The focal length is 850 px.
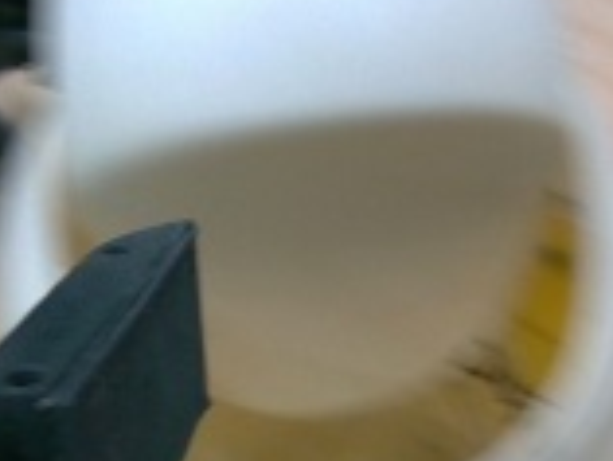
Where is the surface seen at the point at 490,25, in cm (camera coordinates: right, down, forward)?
(3.1, -3.5, 14.1)

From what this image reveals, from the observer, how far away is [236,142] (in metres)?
0.135

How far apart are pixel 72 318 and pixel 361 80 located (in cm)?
7.0

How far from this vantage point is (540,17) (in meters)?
0.149

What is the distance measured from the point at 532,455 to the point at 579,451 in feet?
0.035

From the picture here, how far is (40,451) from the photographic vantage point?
0.216ft

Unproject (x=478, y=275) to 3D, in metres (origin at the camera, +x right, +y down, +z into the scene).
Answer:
(0.033, 0.009, 0.161)

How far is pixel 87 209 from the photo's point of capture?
5.70 inches

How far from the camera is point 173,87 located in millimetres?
135

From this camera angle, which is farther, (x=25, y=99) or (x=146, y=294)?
(x=25, y=99)

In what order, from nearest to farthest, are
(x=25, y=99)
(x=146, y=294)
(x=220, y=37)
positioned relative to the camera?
(x=146, y=294), (x=220, y=37), (x=25, y=99)

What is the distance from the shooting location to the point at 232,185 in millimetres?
140

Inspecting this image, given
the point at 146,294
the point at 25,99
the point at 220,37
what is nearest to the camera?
the point at 146,294

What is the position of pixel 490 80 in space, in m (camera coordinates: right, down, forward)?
(0.031, -0.025, 0.140)

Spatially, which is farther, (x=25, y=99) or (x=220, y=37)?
(x=25, y=99)

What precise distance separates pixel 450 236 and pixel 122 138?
0.059 m

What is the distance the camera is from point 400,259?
0.505ft

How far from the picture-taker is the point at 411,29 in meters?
0.136

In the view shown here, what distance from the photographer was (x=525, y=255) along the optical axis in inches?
6.44

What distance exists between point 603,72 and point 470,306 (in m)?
0.347

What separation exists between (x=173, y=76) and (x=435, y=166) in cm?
4.5

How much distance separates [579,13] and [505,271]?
0.406 m
